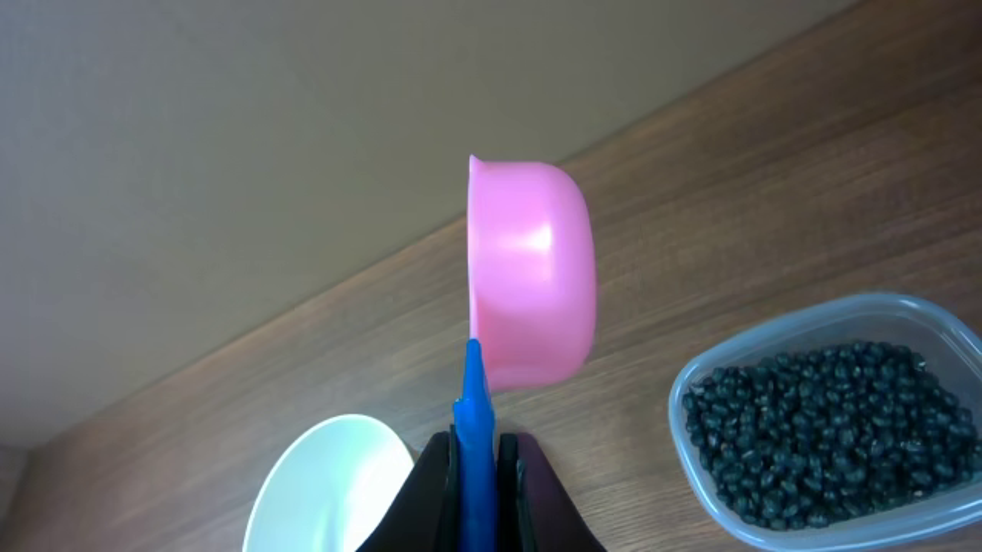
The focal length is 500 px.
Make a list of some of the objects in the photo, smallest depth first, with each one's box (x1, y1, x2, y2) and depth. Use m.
- black bead: [807, 511, 830, 529]; 0.256 m
- clear plastic container: [669, 294, 982, 550]; 0.263 m
- white bowl: [242, 414, 413, 552]; 0.432 m

